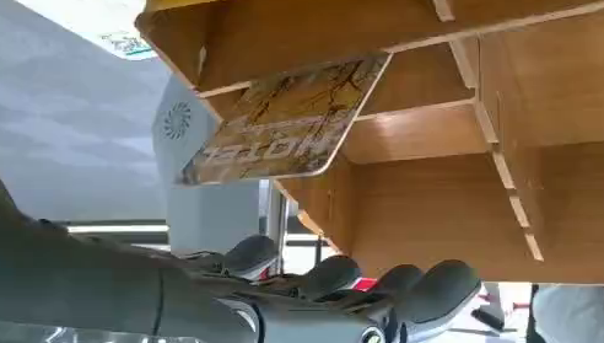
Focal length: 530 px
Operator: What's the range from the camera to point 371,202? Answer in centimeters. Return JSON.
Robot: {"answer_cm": 27.7}
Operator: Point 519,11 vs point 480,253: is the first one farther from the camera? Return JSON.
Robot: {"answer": false}
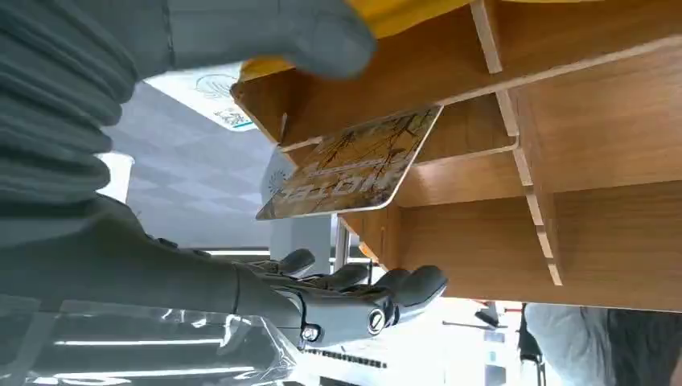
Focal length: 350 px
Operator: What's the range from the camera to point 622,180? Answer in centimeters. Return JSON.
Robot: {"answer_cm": 17.5}
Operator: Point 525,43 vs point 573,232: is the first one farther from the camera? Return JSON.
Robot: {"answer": false}
